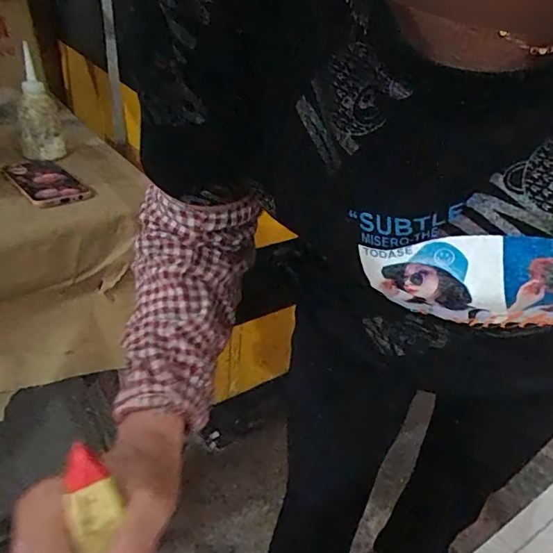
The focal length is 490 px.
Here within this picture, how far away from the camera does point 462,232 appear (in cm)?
23.9

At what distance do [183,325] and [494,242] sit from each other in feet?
0.714

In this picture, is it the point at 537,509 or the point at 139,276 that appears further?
the point at 537,509

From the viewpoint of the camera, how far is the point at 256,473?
3.930 ft

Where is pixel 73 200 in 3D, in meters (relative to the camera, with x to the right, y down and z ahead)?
(-0.264, -0.099, 0.632)

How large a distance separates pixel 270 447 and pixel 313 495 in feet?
0.822

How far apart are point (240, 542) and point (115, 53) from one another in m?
1.119

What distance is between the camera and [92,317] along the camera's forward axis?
2.116ft

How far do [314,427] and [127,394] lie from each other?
83.1cm

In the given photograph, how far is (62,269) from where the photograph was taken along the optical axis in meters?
0.589

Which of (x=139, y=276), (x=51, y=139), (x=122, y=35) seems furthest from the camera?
(x=122, y=35)

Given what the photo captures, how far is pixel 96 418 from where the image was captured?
3.964 ft

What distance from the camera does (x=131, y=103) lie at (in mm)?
1132

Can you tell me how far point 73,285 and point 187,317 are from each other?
0.300 m

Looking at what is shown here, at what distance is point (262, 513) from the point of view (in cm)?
112.0

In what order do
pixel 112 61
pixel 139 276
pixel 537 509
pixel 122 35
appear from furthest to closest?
pixel 112 61 > pixel 122 35 > pixel 537 509 > pixel 139 276

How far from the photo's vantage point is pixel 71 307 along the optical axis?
61.7cm

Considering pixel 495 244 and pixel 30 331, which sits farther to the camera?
pixel 30 331

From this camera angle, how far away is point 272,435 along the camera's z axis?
4.151 ft

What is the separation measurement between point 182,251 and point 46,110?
505mm

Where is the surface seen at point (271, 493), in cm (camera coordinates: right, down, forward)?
(-1.1, 51.8, 116.2)

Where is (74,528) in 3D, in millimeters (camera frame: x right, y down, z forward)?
(-96, 120, 232)

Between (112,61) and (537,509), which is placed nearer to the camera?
(537,509)
